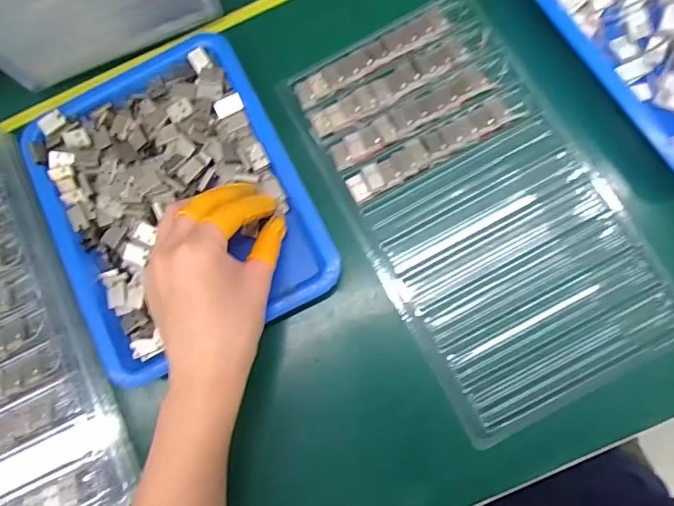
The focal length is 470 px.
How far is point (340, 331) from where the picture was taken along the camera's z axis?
1.095 ft

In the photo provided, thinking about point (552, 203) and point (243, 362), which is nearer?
point (243, 362)

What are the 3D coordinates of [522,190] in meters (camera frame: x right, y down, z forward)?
(0.130, -0.044, 0.337)

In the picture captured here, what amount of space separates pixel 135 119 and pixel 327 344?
0.715ft

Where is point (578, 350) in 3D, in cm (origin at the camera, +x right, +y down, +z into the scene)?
(15.9, 6.4, 32.0)

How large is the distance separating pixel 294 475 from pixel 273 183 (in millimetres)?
206

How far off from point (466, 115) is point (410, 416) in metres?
0.216

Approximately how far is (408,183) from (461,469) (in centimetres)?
19.4

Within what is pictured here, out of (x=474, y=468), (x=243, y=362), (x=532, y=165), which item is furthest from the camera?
(x=532, y=165)

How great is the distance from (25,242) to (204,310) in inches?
6.74

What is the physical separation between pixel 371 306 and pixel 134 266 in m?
0.171

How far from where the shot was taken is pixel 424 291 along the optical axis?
1.078ft

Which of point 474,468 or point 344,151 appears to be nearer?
point 474,468

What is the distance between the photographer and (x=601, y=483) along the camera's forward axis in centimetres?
38.6

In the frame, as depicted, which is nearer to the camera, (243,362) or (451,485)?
(243,362)

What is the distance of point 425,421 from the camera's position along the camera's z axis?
0.324 m

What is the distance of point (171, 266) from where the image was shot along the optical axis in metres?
0.257

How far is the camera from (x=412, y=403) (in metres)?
0.329

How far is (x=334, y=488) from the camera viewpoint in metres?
0.322

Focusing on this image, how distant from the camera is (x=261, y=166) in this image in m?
0.336

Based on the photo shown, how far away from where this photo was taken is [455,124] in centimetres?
34.1

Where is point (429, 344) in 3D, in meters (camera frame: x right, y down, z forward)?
(0.062, 0.062, 0.322)

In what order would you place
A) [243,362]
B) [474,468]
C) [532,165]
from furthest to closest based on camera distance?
[532,165]
[474,468]
[243,362]
